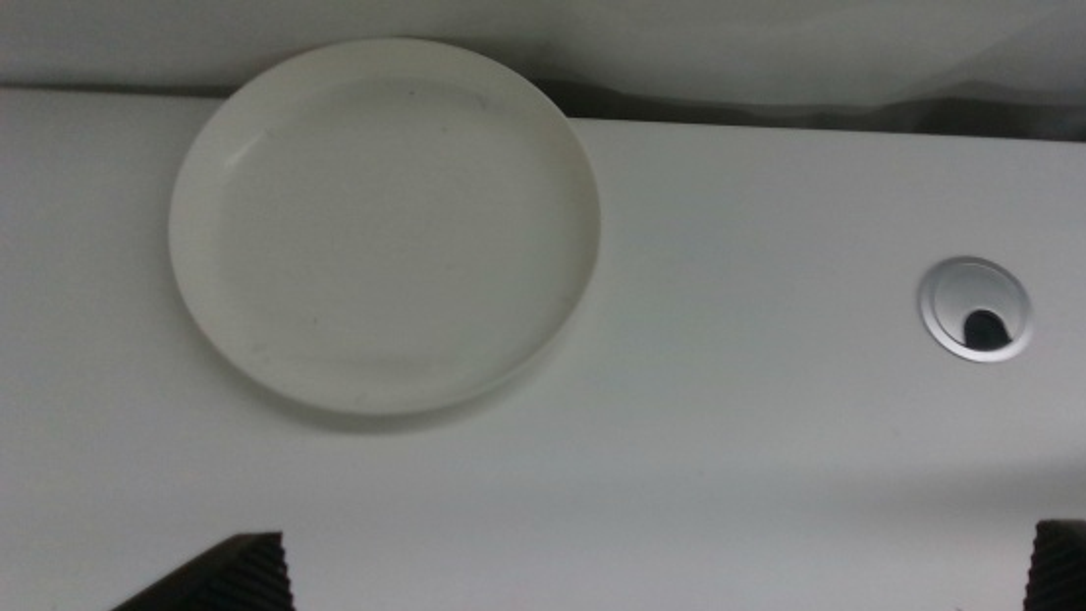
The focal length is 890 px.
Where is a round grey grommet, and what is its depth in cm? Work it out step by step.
Location: (975, 301)
Edges: (922, 310), (1030, 310)
Size in the image = 1030 - 922 = 108 px
Actual size ~ 5.4 cm
Distance = focal length * actual size / size in the image = 890 * 5.4 / 108 = 44.5 cm
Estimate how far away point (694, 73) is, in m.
0.461
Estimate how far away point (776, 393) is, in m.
0.399
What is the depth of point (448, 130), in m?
0.428
